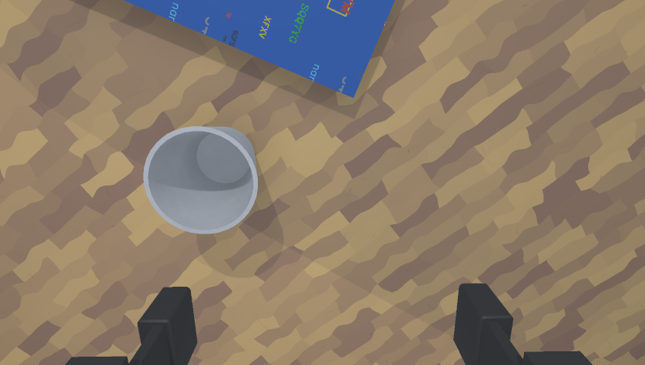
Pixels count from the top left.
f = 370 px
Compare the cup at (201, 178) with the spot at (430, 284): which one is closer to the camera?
the cup at (201, 178)
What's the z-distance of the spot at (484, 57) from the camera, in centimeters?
30.7 centimeters
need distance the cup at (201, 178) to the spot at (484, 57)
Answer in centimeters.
25.5 centimeters
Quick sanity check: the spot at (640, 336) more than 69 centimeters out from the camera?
no
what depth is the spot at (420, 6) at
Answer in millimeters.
293 millimeters
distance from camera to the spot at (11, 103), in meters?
0.295 meters
